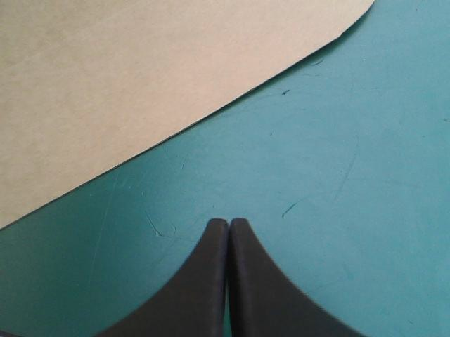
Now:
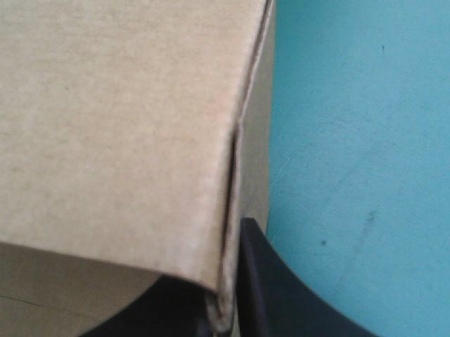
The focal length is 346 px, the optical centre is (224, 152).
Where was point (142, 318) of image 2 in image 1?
on the gripper
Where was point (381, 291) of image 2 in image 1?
out of view
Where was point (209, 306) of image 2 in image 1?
on the gripper
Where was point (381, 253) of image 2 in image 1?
out of view
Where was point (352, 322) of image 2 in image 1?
on the gripper
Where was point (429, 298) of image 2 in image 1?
out of view
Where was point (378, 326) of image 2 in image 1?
out of view
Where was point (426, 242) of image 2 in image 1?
out of view
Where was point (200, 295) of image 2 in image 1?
on the gripper
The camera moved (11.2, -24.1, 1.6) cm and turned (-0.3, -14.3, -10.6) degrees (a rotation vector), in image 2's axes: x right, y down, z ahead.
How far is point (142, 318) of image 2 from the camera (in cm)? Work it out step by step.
Match in image 1: it moves with the camera, so can't triangulate
Depth by eye ≈ 6.4 cm
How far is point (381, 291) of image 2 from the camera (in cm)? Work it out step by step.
Match in image 1: out of view, so can't triangulate
Depth by eye ≈ 22.2 cm
